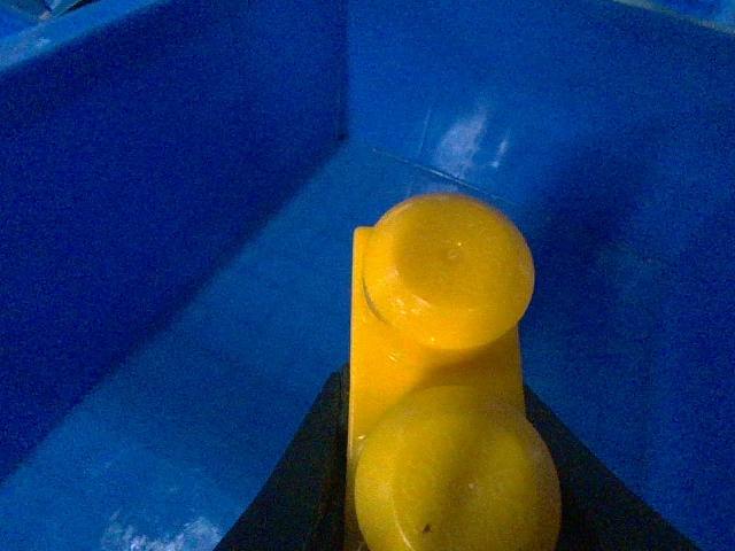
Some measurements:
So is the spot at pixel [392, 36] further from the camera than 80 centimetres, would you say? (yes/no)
No
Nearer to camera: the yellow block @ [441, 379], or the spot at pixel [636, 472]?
The yellow block @ [441, 379] is the nearer one.
